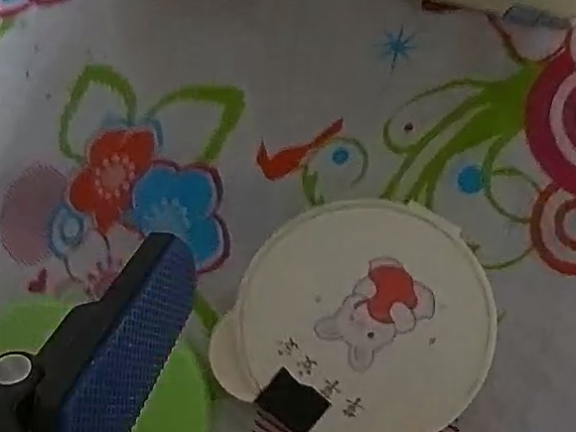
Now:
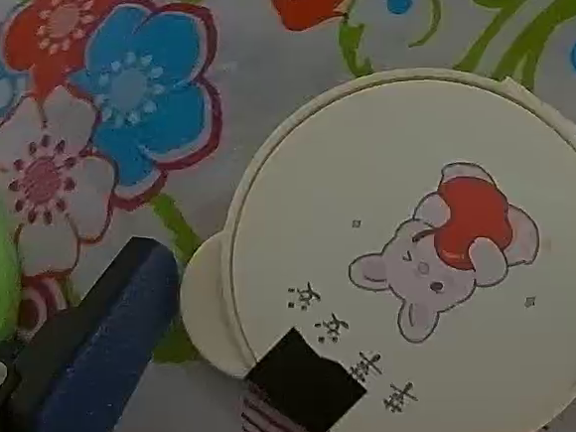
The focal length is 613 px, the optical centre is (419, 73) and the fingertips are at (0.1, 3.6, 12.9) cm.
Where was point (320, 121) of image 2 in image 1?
[292, 237]
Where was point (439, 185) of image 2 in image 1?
[368, 271]
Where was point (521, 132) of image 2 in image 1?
[420, 236]
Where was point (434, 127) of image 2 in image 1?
[364, 236]
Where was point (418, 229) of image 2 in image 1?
[357, 300]
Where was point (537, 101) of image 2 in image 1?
[432, 215]
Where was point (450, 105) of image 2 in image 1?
[373, 222]
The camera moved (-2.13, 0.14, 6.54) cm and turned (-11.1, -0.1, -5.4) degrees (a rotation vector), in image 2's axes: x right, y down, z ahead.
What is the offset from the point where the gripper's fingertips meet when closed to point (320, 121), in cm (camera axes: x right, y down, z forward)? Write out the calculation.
In image 1: (292, 237)
Lens distortion: too large to triangulate
Estimated depth: about 11.4 cm
Right of the camera = (x - centre x) * depth / focal length = (320 - 419) * 11.4 / 613 = -1.8 cm
Down from the camera = (y - centre y) * depth / focal length = (121 - 73) * 11.4 / 613 = 0.9 cm
From the fingertips = (right, down, depth) - fingertips = (-1.8, 0.9, 11.4) - (0.1, 3.6, 12.9) = (-1.9, -2.7, -1.5) cm
Is that point where the fingertips would close? no
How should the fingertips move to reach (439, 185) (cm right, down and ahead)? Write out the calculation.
In image 1: (368, 271)
Lens distortion: small
Corrected for the turn = (368, 271) rotated by (11.1, 0.1, 5.4) degrees = (359, 141)
Shift in x = 359 - 439 = -80 px
Pixels from centre = 359 - 419 = -60 px
Depth = (focal length * move right - pixels from centre * move ahead) / shift = (613 * (-2.13) - (-60) * 6.54) / (-80) = (-1305.69 - (-392.4)) / (-80) = -913.29 / (-80) = 11.4 cm
Right of the camera = (x - centre x) * depth / focal length = (439 - 419) * 11.4 / 613 = 0.4 cm
Down from the camera = (y - centre y) * depth / focal length = (185 - 73) * 11.4 / 613 = 2.1 cm
From the fingertips = (right, down, depth) - fingertips = (0.4, 2.1, 11.4) - (0.1, 3.6, 12.9) = (0.3, -1.5, -1.5) cm
Is that point where the fingertips would close? no
